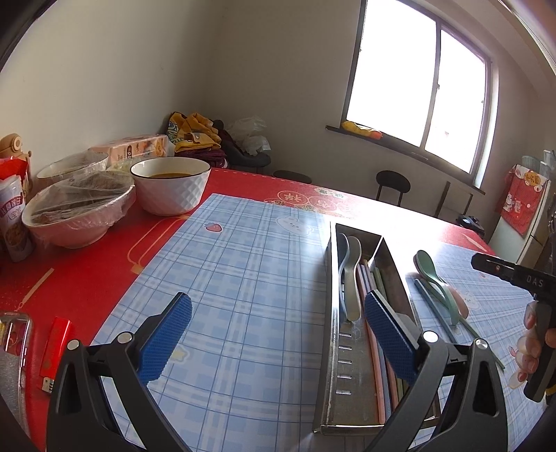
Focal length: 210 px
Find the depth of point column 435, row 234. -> 48.9 cm or so.
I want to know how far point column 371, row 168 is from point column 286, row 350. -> Straight line: 134.1 cm.
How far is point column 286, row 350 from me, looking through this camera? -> About 16.5 cm.
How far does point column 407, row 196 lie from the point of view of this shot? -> Around 130.9 cm.
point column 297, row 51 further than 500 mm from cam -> Yes.
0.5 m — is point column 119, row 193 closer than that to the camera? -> Yes.
